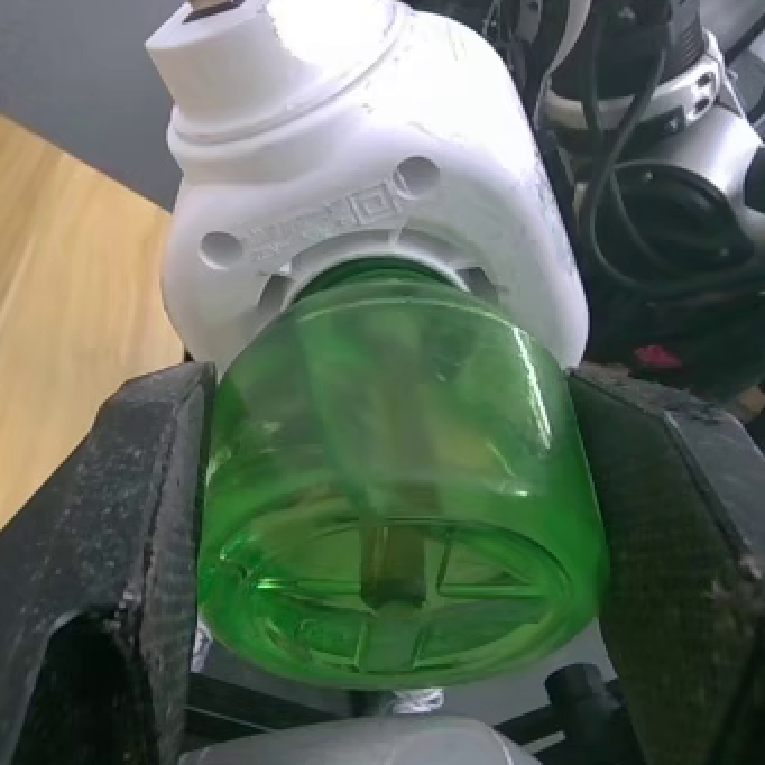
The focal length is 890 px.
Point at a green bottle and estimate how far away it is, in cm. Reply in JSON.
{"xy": [393, 485], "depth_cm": 8.0}
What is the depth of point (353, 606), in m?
0.092
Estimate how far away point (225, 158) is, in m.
0.107
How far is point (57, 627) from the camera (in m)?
0.060
